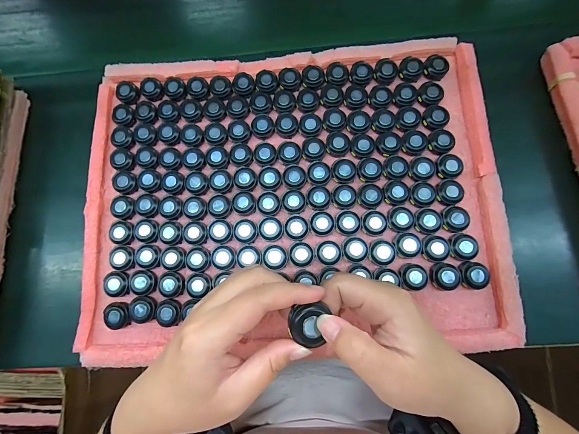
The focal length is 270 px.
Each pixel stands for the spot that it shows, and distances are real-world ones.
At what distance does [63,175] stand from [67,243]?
0.356 ft

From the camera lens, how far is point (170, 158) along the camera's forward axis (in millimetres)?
346

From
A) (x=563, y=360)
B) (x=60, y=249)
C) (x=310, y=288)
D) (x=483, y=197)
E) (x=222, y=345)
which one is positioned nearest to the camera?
(x=222, y=345)

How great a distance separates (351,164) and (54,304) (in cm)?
42.0

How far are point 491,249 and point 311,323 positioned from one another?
0.821ft

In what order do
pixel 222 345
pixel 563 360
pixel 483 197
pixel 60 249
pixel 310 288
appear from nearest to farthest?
pixel 222 345
pixel 310 288
pixel 483 197
pixel 60 249
pixel 563 360

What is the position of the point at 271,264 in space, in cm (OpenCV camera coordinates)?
(-2.0, 5.4, 31.0)

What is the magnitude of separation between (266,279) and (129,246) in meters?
0.24

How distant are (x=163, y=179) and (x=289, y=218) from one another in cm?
16.7

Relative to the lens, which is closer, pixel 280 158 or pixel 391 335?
pixel 391 335

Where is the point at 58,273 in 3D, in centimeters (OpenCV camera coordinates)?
(-29.9, 7.4, 35.3)

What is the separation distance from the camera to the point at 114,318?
12.22 inches

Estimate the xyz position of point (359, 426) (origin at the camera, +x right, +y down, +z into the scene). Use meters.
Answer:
(0.074, 0.221, 0.287)

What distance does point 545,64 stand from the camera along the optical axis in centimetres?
35.1

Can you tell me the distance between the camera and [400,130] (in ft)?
1.12

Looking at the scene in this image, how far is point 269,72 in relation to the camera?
35.5 centimetres

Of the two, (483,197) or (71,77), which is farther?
(71,77)

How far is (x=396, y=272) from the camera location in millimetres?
311

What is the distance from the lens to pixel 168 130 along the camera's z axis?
352mm

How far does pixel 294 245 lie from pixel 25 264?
37.8 cm

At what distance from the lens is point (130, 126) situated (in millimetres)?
367

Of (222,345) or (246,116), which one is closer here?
(222,345)

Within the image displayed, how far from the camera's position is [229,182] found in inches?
13.19
